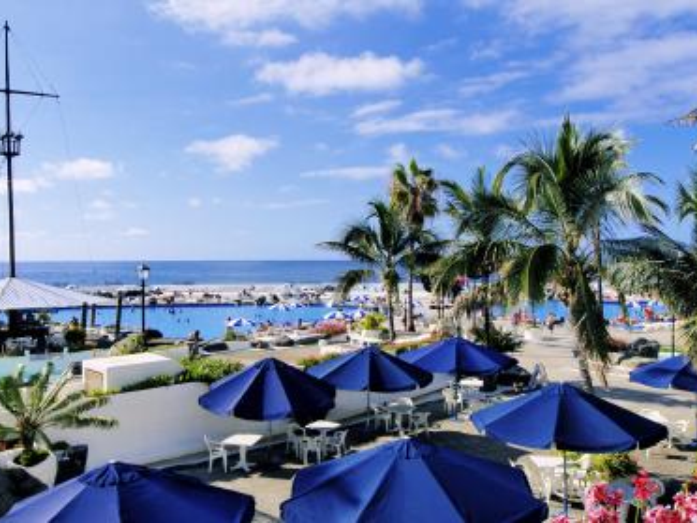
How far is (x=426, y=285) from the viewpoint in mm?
27223

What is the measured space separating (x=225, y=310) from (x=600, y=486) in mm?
66105

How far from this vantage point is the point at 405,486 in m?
6.36

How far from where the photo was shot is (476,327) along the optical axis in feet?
78.1

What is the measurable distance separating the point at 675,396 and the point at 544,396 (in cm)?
1116

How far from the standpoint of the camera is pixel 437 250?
85.7 feet

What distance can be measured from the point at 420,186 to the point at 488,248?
42.7 feet

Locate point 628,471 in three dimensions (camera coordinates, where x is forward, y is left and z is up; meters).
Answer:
(10.70, -4.38, -3.29)

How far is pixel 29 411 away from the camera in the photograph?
35.7 ft

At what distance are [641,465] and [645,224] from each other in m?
4.36

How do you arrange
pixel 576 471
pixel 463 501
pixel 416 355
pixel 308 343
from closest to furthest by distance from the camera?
pixel 463 501, pixel 576 471, pixel 416 355, pixel 308 343

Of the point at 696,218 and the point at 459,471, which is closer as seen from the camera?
the point at 459,471

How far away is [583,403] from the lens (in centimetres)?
912

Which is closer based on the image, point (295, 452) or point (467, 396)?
point (295, 452)

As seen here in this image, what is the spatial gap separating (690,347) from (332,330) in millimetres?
21475

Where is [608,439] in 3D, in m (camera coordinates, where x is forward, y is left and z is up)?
(8.68, -3.30, -2.27)

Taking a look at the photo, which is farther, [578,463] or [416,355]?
[416,355]

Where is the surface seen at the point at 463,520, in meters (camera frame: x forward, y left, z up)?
(6.06, -1.03, -2.32)

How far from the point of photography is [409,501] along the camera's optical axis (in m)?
6.22

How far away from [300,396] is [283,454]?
2.20m

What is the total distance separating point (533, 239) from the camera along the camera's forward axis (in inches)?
567

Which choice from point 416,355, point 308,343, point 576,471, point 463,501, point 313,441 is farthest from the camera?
point 308,343

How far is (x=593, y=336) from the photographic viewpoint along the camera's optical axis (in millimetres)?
13736
